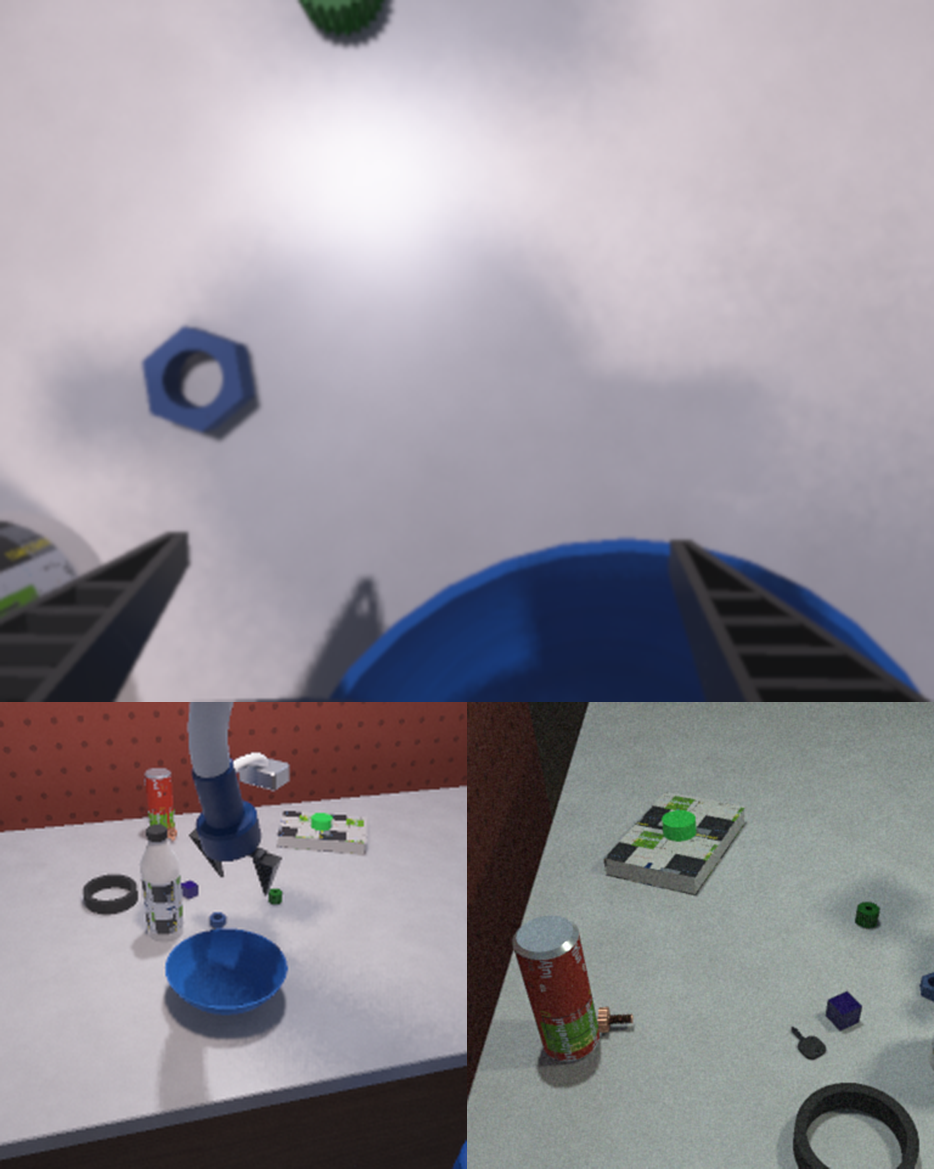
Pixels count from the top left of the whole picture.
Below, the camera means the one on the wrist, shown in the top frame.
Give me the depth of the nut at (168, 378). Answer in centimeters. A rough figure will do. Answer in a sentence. The nut at (168, 378) is at a depth of 25 cm.
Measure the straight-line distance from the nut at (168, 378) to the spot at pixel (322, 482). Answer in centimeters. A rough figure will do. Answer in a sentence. Measured point to point, the nut at (168, 378) and the spot at pixel (322, 482) are 5 cm apart.
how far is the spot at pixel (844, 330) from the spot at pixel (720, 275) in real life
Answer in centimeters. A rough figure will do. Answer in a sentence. The actual distance between the spot at pixel (720, 275) and the spot at pixel (844, 330) is close to 4 cm.
